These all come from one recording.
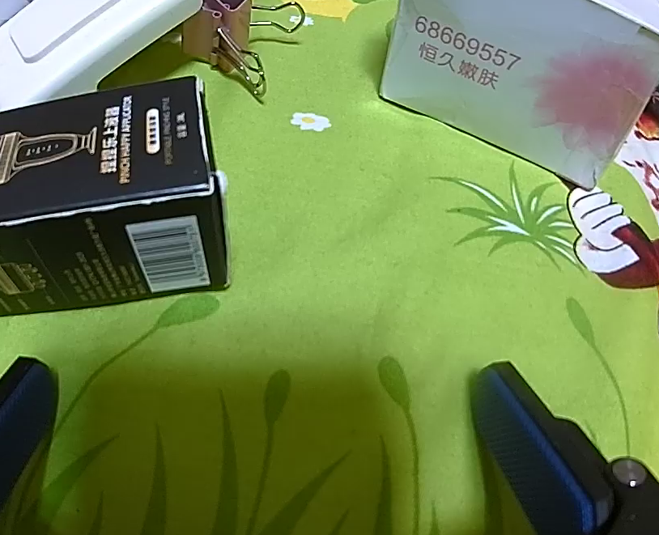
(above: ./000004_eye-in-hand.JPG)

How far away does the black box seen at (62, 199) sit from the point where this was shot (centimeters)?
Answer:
I'd estimate 8.9 centimeters.
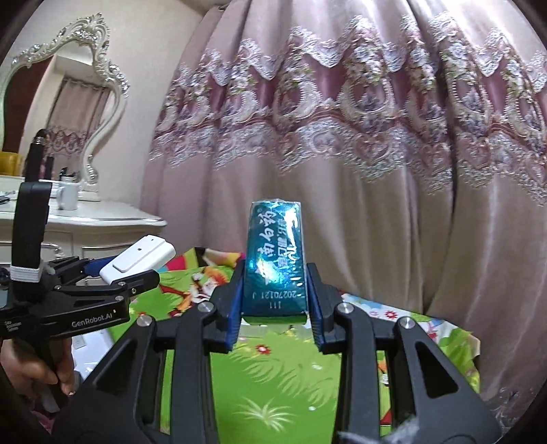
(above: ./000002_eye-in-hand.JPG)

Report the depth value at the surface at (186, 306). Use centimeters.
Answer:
About 49.2 centimeters from the camera.
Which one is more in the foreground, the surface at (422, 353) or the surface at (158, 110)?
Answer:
The surface at (422, 353) is in front.
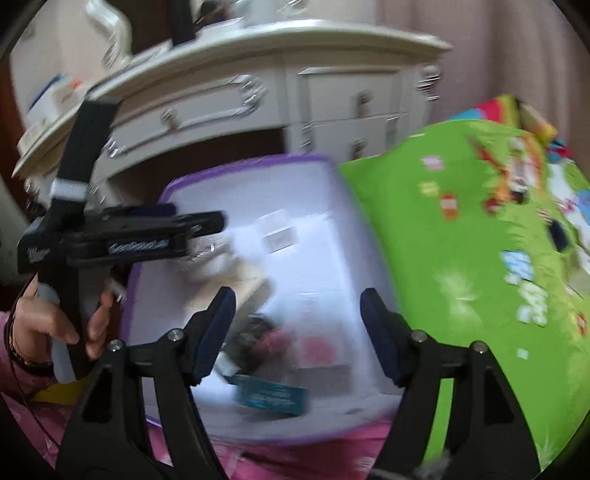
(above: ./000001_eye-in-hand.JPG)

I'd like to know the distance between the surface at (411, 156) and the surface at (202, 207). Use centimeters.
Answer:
It's about 30.7 centimeters.
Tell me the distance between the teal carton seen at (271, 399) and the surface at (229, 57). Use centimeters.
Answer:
approx 48.8 centimeters
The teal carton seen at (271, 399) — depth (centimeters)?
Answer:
It's roughly 17.8 centimeters from the lens.
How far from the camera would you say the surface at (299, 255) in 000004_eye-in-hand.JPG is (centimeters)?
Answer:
13.6 centimeters, roughly.
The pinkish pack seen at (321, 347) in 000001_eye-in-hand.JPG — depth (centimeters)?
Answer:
Close to 21.1 centimeters.
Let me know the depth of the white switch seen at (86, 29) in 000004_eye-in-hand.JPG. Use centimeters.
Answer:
The camera is 13.6 centimeters from the white switch seen at (86, 29) in 000004_eye-in-hand.JPG.
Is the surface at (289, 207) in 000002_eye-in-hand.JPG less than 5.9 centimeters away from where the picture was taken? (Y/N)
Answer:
N
